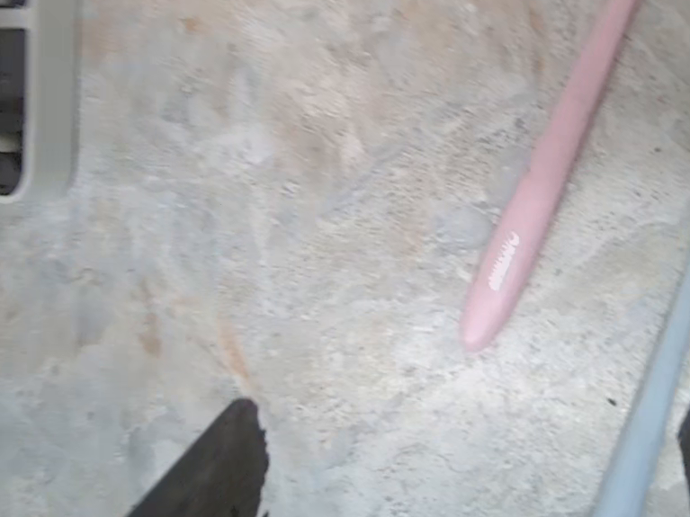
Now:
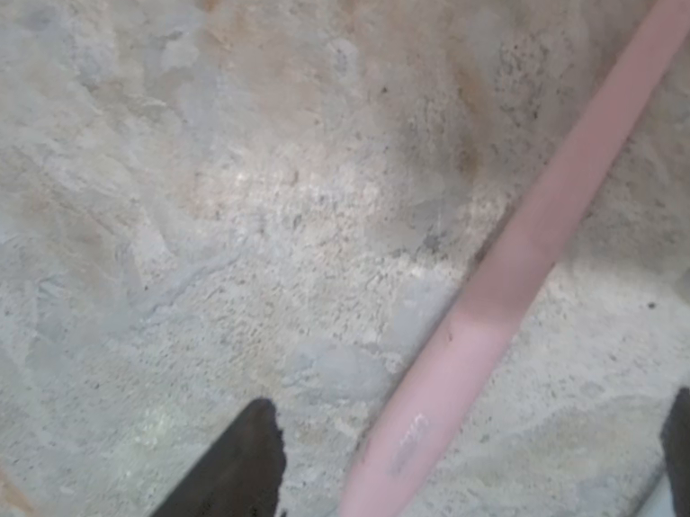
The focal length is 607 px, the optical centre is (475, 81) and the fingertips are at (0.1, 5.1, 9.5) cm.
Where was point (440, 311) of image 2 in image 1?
[522, 172]
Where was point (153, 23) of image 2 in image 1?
[369, 9]
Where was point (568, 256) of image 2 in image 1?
[601, 121]
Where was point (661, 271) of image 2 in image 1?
[660, 124]
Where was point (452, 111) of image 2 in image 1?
[528, 36]
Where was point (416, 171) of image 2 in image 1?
[508, 76]
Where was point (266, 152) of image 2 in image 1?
[424, 76]
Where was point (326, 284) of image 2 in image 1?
[454, 161]
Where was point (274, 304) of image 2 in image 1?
[422, 180]
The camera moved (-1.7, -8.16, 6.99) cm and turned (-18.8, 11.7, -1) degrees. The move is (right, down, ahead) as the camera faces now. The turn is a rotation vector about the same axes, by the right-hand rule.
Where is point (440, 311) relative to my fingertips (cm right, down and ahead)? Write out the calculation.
Same point in image 1: (522, 172)
Lens distortion: small
Corrected for the turn = (522, 172) rotated by (18.8, -11.7, 1) degrees = (396, -30)
Disparity in y = -30 - 311 = -341 px
Pixels from centre = -30 - 81 = -111 px
Depth = (focal length · move down - pixels from centre · move ahead) / disparity = (607 · (-8.16) - (-111) · 6.99) / (-341) = (-4953.12 - (-775.89)) / (-341) = -4177.23 / (-341) = 12.2 cm
Right of the camera ≈ -0.7 cm
Down from the camera ≈ 4.3 cm
Offset = (right, down, depth) - fingertips = (-0.7, 4.3, 12.2) - (0.1, 5.1, 9.5) = (-0.8, -0.8, 2.7) cm
Would closing now pinch that exact spot? no
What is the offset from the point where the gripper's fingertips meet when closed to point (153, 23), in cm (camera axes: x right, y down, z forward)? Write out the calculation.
Same point in image 1: (369, 9)
Lens distortion: small
Corrected for the turn = (369, 9) rotated by (18.8, -11.7, 1) degrees = (218, -226)
Disparity in y = -226 - 23 = -249 px
Pixels from centre = -226 - 81 = -307 px
Depth = (focal length · move down - pixels from centre · move ahead) / disparity = (607 · (-8.16) - (-307) · 6.99) / (-249) = (-4953.12 - (-2145.93)) / (-249) = -2807.19 / (-249) = 11.3 cm
Right of the camera = (x - centre x) · depth / focal length = (153 - 475) · 11.3 / 607 = -6.0 cm
Down from the camera = (y - centre y) · depth / focal length = (23 - 81) · 11.3 / 607 = -1.1 cm
Offset = (right, down, depth) - fingertips = (-6.0, -1.1, 11.3) - (0.1, 5.1, 9.5) = (-6.1, -6.2, 1.8) cm
Would closing now pinch that exact spot? no
